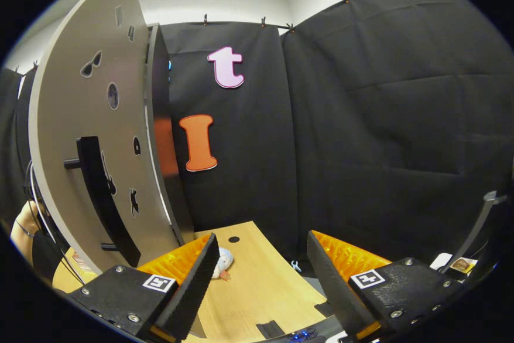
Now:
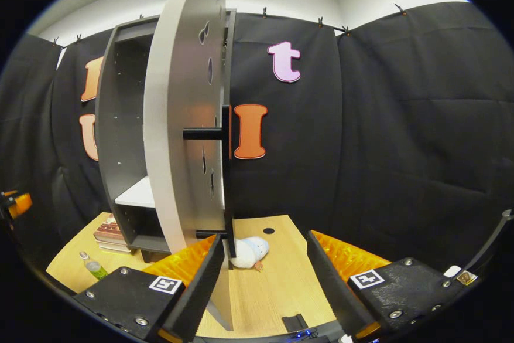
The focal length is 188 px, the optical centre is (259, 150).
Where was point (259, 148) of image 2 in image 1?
[210, 158]
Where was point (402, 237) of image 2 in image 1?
[375, 229]
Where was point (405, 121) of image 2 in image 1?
[357, 111]
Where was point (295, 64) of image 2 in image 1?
[238, 68]
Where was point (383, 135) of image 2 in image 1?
[336, 129]
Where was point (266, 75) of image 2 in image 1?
[208, 83]
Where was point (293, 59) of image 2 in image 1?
[235, 63]
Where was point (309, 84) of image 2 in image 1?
[253, 87]
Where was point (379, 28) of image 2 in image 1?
[322, 20]
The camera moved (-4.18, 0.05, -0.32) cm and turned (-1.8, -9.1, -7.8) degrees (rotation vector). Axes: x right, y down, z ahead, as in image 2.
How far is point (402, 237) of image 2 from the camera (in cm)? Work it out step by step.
Same point in image 1: (375, 229)
Lens distortion: too large to triangulate
Depth ≈ 24.7 cm
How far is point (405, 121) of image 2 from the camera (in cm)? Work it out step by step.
Same point in image 1: (357, 111)
Lens distortion: too large to triangulate
Depth ≈ 26.4 cm
